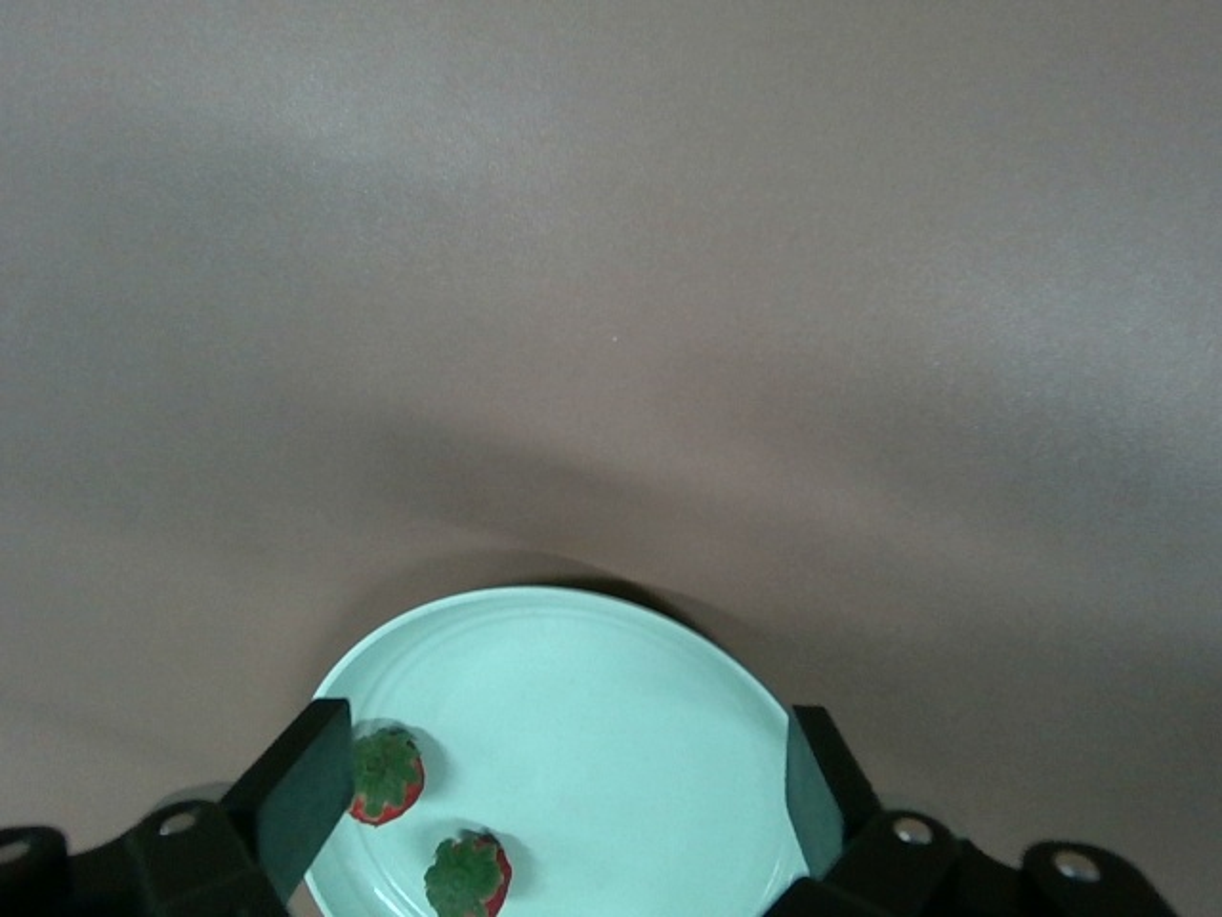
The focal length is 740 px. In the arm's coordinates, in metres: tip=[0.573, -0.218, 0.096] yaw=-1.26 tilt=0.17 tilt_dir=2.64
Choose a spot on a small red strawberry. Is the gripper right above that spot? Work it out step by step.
Small red strawberry: at (468, 877)
Where the gripper would land: (615, 609)
Offset right in the picture ≈ -0.058 m
Offset up in the picture ≈ -0.109 m
Picture right, in the arm's axes = (cos(yaw), sin(yaw)) = (cos(-1.26), sin(-1.26)) = (0.306, -0.952)
Picture up, in the arm's axes = (-sin(yaw), cos(yaw)) = (0.952, 0.306)
Move = offset right × picture right + offset up × picture up = -0.058 × (0.306, -0.952) + (-0.109) × (0.952, 0.306) = (-0.122, 0.022) m
New position = tip + move = (0.573, -0.218) + (-0.122, 0.022) = (0.451, -0.196) m
Distance to move = √((-0.122)² + 0.022²) = 0.124 m
Lined up (within 0.02 m)? 0.124 ≥ 0.02, so no
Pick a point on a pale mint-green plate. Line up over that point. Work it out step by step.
Pale mint-green plate: at (587, 730)
Where the gripper would land: (615, 609)
Offset right in the picture ≈ -0.015 m
Offset up in the picture ≈ -0.057 m
Picture right, in the arm's axes = (cos(yaw), sin(yaw)) = (cos(-1.26), sin(-1.26)) = (0.306, -0.952)
Picture up, in the arm's axes = (-sin(yaw), cos(yaw)) = (0.952, 0.306)
Move = offset right × picture right + offset up × picture up = -0.015 × (0.306, -0.952) + (-0.057) × (0.952, 0.306) = (-0.059, -0.003) m
New position = tip + move = (0.573, -0.218) + (-0.059, -0.003) = (0.514, -0.221) m
Distance to move = √((-0.059)² + (-0.003)²) = 0.059 m
Already lined up (within 0.02 m)? 0.059 ≥ 0.02, so no
